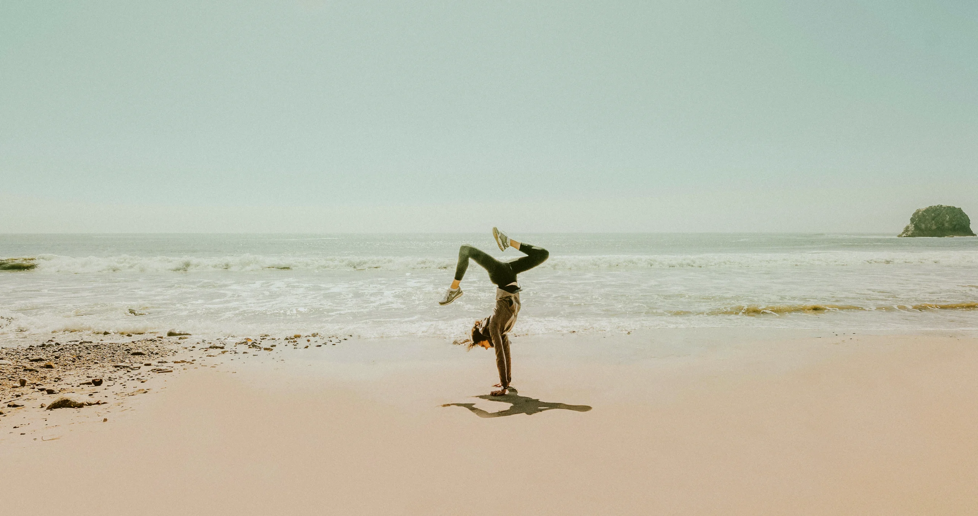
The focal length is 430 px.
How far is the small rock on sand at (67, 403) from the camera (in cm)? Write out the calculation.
Edges: (47, 406), (84, 404)
Actual span: about 37.5 cm
Span in the image = sqrt((84 - 47)^2 + (406 - 404)^2) = 37 px
Distance from the camera = focal length * actual span / span in the image = 430 * 37.5 / 37 = 435.8 cm
